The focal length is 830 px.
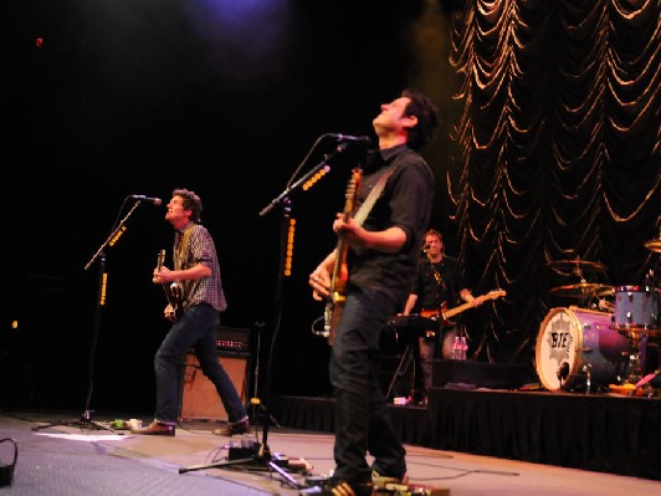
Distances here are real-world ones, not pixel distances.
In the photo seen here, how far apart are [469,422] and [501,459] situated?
63cm

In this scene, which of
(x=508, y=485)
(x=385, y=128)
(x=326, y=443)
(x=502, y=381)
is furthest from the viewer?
(x=502, y=381)

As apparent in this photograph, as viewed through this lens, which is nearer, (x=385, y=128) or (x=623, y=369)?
(x=385, y=128)

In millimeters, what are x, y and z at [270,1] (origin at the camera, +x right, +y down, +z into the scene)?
(-860, -3510, 11891)

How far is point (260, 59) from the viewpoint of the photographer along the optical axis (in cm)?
1190

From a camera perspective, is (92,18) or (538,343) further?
(92,18)

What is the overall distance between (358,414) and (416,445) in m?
5.12

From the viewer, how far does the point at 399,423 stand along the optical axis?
29.6 ft

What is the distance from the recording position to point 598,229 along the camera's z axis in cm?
997

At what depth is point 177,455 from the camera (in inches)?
214

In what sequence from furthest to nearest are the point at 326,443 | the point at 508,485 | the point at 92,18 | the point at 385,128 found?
1. the point at 92,18
2. the point at 326,443
3. the point at 508,485
4. the point at 385,128

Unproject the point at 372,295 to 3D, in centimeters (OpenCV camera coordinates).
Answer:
(19, 22, 385)

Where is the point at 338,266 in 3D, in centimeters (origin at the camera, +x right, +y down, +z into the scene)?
(4, 9, 394)

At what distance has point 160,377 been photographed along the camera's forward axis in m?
6.77

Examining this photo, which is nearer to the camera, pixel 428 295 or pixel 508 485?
pixel 508 485

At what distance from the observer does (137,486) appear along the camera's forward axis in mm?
3938

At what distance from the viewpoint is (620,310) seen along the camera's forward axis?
750cm

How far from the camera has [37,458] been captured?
4762 mm

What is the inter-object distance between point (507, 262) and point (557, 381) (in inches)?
104

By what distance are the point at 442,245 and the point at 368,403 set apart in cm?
738

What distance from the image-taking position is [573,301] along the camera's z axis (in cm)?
1038

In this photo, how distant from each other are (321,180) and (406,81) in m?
2.16

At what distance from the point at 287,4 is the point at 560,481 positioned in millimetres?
8427
